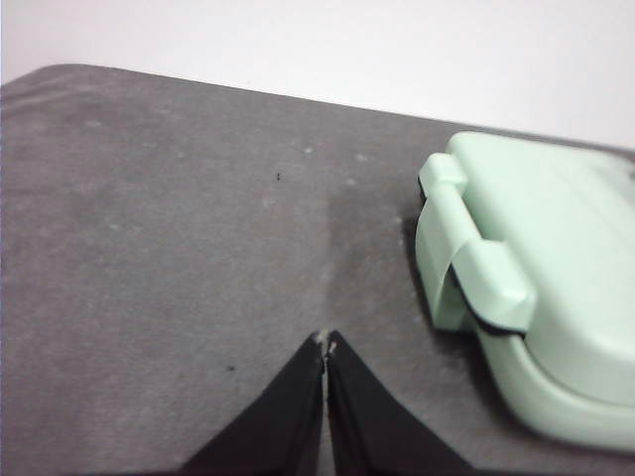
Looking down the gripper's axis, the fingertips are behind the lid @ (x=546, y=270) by 10.2 cm.
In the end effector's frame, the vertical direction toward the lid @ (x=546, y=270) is down.
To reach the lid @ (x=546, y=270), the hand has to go right.
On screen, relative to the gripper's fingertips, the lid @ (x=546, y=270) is higher.
